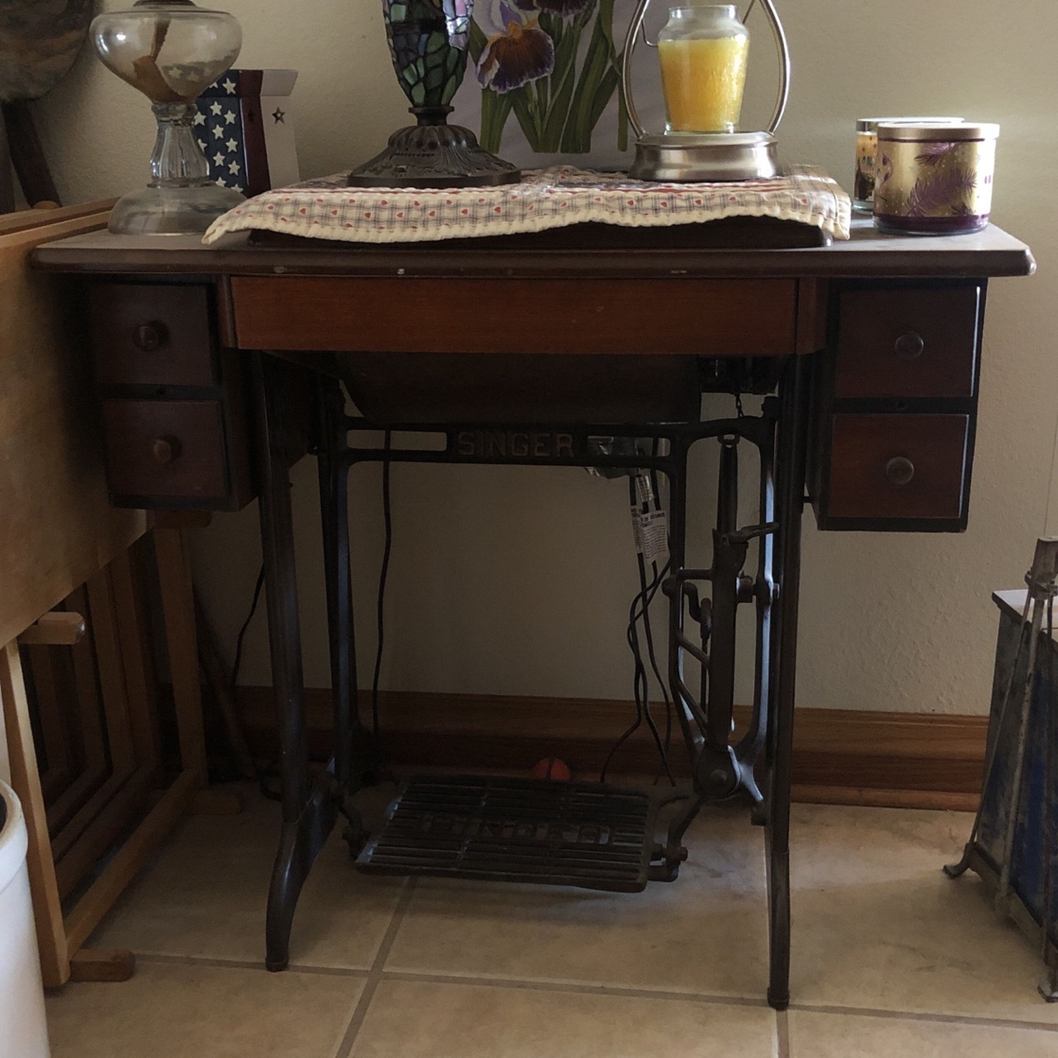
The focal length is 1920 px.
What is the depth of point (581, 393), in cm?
185.5
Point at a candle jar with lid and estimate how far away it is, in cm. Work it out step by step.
Location: (934, 178)
Endpoints: (874, 202), (994, 152)
Apparent span = √((994 − 874)² + (202 − 152)²) = 130 px
Physical span ≈ 11.3 cm
Depth = focal length × physical span / apparent span = 1920 × 11.3 / 130 = 166.9 cm
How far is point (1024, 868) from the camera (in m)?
1.901
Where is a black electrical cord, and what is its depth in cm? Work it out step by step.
Location: (381, 601)
Endpoints: (381, 760), (387, 430)
Apparent span = √((387 − 381)² + (760 − 430)²) = 330 px
Physical span ≈ 36.9 cm
Depth = focal length × physical span / apparent span = 1920 × 36.9 / 330 = 214.7 cm
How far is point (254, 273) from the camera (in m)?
1.665
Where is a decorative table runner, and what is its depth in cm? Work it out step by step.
Location: (535, 208)
Endpoints: (218, 218), (847, 197)
Apparent span = √((847 − 218)² + (218 − 197)²) = 629 px
Physical span ≈ 53.7 cm
Depth = focal length × physical span / apparent span = 1920 × 53.7 / 629 = 163.9 cm
